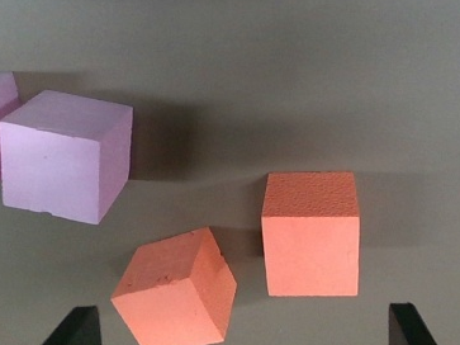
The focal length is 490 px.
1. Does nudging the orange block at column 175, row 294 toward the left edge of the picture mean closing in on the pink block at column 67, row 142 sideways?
yes
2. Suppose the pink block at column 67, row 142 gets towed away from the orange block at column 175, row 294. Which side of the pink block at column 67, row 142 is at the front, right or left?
left
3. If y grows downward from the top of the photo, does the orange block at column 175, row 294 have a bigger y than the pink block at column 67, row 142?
yes
